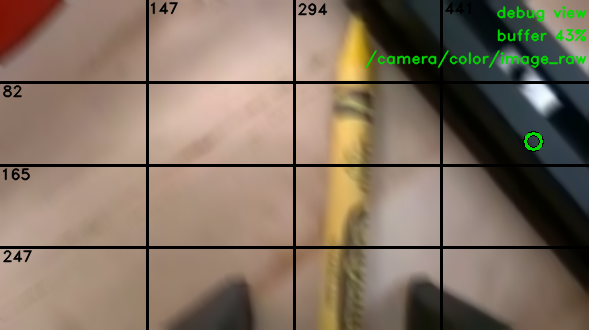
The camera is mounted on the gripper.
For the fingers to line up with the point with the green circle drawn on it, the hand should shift 39 mm right.
